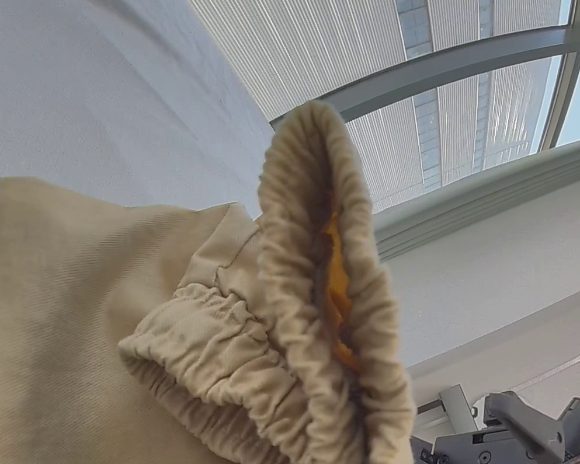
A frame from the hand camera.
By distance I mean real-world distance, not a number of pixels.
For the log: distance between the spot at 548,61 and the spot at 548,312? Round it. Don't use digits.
Five feet.
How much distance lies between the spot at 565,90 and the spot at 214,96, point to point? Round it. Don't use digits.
Seven feet.
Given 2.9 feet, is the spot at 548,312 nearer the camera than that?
No.
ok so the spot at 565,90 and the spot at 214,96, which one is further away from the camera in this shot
The spot at 565,90.
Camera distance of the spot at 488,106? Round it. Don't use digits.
Five feet.
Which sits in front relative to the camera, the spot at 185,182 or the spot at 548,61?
The spot at 185,182.
